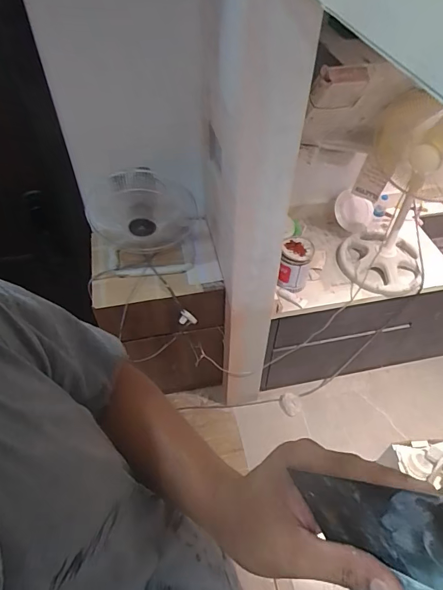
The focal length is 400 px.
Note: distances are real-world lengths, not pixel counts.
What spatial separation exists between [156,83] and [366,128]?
808 millimetres

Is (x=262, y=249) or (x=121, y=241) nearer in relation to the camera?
(x=262, y=249)

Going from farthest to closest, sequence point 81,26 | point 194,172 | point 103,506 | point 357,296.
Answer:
point 357,296
point 194,172
point 81,26
point 103,506

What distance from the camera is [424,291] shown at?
74.72 inches

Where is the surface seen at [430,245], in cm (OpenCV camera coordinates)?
(110.3, -26.0, 213.7)

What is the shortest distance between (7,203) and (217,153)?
0.906 meters

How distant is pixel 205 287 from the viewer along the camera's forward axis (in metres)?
1.760

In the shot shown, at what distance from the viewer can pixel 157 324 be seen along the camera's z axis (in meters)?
1.846

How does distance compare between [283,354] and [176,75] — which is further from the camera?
[283,354]

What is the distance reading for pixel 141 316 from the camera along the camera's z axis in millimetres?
1764

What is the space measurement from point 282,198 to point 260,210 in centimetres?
9.5

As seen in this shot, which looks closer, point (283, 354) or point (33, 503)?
point (33, 503)

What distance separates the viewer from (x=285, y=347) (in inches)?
79.61

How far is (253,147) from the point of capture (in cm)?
138.3

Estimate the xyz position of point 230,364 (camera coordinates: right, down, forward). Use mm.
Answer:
(46, 353, 2062)

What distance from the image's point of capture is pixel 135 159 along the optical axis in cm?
174.1

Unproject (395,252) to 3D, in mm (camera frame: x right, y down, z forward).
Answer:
(809, -198, 1883)

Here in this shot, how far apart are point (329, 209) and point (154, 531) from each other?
1.956 m

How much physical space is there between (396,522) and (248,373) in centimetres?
192.4

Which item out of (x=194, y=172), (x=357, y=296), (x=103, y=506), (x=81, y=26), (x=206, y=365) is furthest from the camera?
(x=206, y=365)

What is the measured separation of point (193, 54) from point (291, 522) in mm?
1424

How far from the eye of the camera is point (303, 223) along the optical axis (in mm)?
2125

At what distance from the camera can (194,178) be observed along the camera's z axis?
1622 mm
